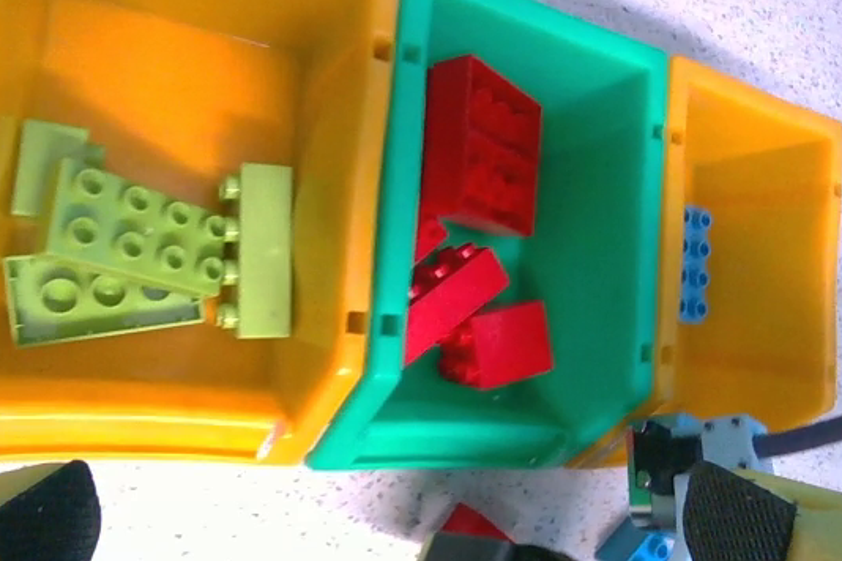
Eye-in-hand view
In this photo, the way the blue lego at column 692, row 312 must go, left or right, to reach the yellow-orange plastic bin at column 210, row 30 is left.
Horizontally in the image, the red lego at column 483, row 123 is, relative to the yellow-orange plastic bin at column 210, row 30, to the right.
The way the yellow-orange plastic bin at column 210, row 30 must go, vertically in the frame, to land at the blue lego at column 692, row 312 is down.
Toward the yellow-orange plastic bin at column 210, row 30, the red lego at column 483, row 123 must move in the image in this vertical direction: up.
